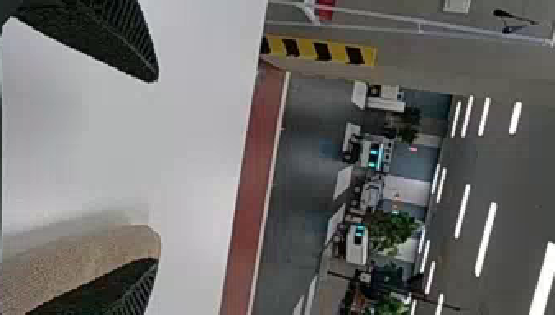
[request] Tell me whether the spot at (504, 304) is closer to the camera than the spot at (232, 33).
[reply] nope
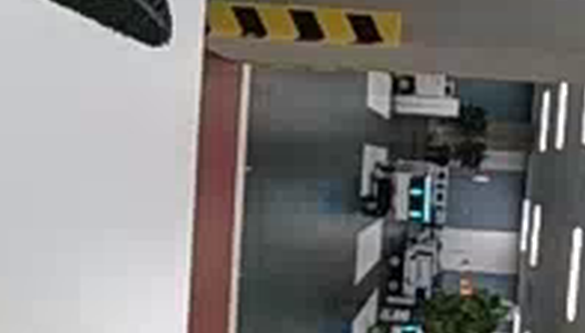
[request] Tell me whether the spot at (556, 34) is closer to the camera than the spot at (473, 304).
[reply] yep
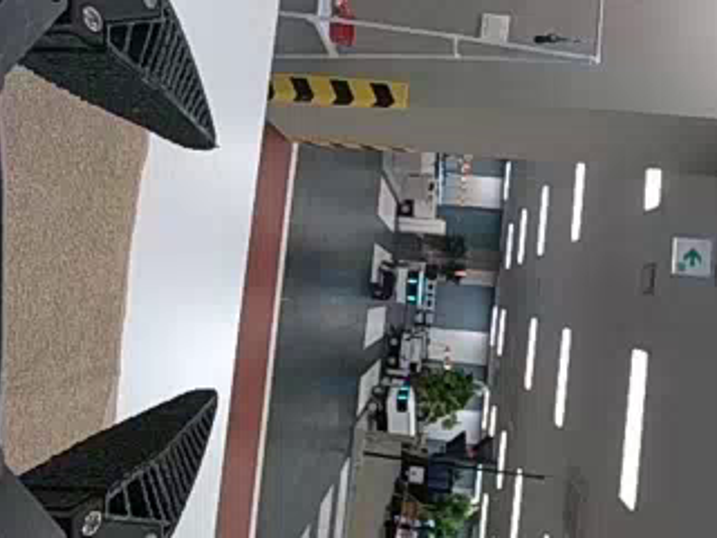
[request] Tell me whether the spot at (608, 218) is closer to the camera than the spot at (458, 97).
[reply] nope
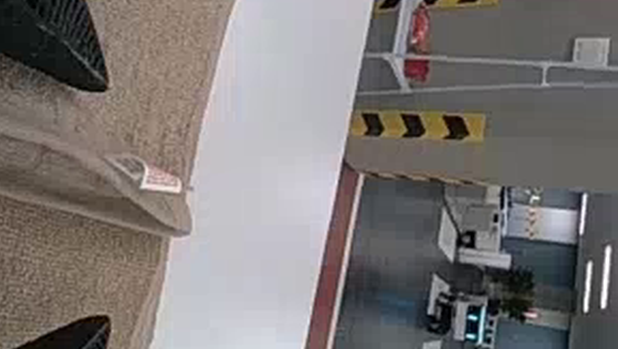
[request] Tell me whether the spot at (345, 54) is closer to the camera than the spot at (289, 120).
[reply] nope
